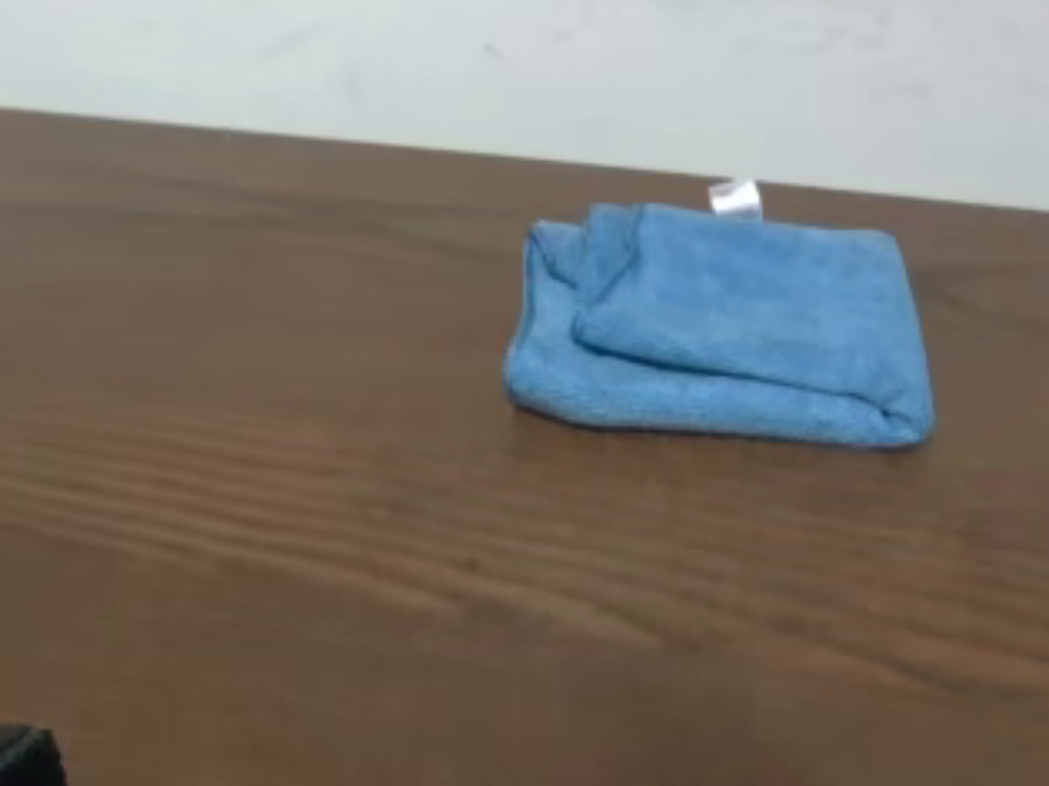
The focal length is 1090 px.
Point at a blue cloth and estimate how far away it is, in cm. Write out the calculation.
Pixel: (707, 324)
Opposite edges: (524, 307), (919, 337)
Span in pixels = √((919 - 524)² + (337 - 307)²) = 396 px
Actual span ≈ 15.5 cm
Distance = focal length · actual span / span in pixels = 1090 · 15.5 / 396 = 42.7 cm
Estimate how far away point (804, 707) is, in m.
0.300
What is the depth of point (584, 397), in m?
0.402
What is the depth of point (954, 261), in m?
0.530
